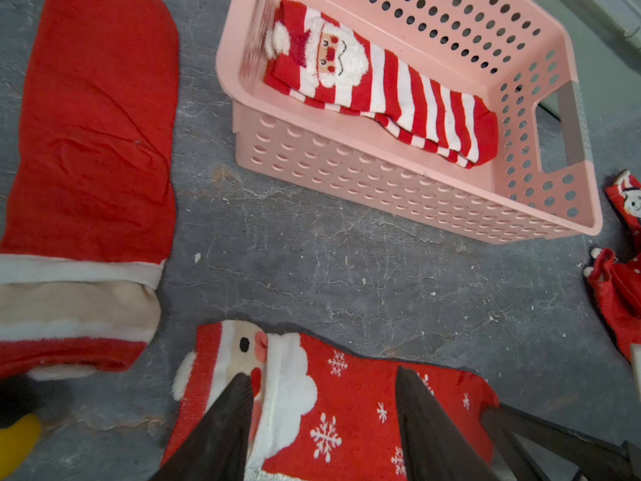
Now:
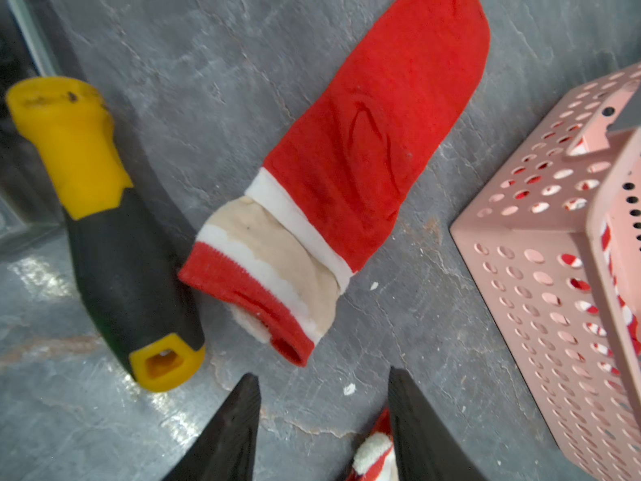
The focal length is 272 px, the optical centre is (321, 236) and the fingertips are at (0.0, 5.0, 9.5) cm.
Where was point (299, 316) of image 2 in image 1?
[105, 334]
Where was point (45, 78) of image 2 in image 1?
out of view
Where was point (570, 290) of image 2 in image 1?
[300, 138]
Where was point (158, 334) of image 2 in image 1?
out of view
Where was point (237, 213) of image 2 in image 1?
out of view
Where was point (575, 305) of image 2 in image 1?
[317, 145]
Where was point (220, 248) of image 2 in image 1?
out of view
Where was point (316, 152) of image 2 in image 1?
[43, 206]
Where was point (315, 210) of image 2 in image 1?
[75, 247]
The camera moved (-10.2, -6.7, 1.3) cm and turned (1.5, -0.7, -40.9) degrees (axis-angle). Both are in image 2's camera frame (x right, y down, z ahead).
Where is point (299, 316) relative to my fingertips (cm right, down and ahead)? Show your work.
Same point in image 1: (105, 334)
Lens distortion: small
Without the rotation = (105, 334) rotated by (-1.5, 0.7, 40.9) degrees = (96, 177)
Parallax in x = 96 - 299 = -203 px
Pixels from centre = 96 - 321 = -225 px
Depth = (focal length × move right - pixels from centre × move ahead) / parallax = (272 × (-10.2) - (-225) × 1.3) / (-203) = (-2774.4 - (-292.5)) / (-203) = -2481.9 / (-203) = 12.2 cm
Right of the camera ≈ -1.0 cm
Down from the camera ≈ 3.4 cm
From the fingertips = (right, down, depth) - fingertips = (-1.0, 3.4, 12.2) - (0.0, 5.0, 9.5) = (-1.0, -1.6, 2.7) cm
Between the fingers? no
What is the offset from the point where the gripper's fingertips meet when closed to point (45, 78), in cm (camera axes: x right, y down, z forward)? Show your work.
Same point in image 1: out of view, so can't triangulate
Depth by eye ≈ 8.5 cm
Right of the camera ≈ -8.7 cm
Down from the camera ≈ -4.6 cm
From the fingertips = (right, down, depth) - fingertips = (-8.7, -4.6, 8.5) - (0.0, 5.0, 9.5) = (-8.7, -9.6, -1.0) cm
Between the fingers? no
